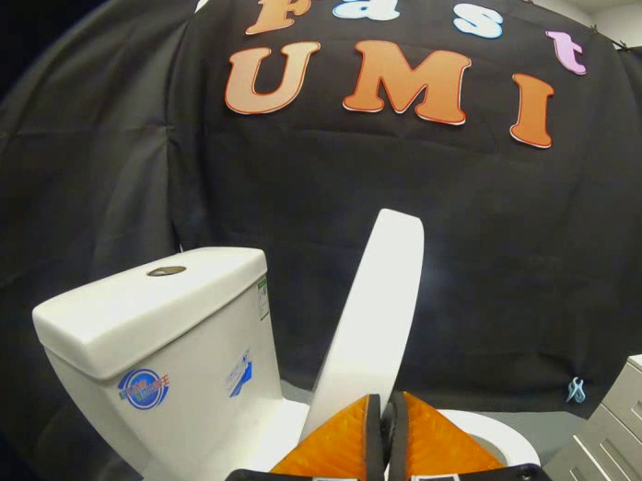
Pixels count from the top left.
Query: Can you tell how far the tank near [155, 337] is from the camera?
Result: About 209 millimetres.
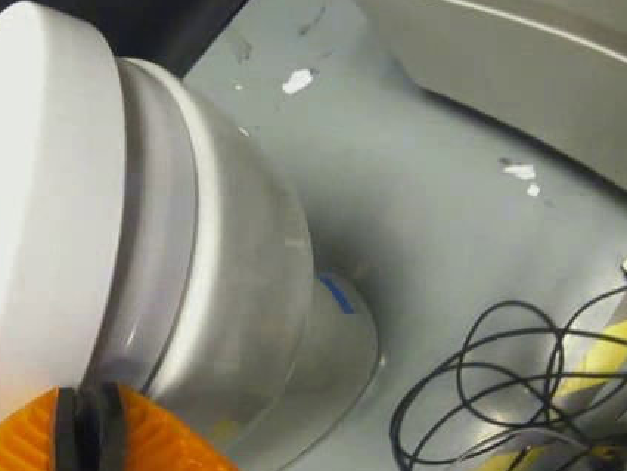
Query: Can you tell how far the spot at [33, 383] is from the camera?
Result: About 124 millimetres.
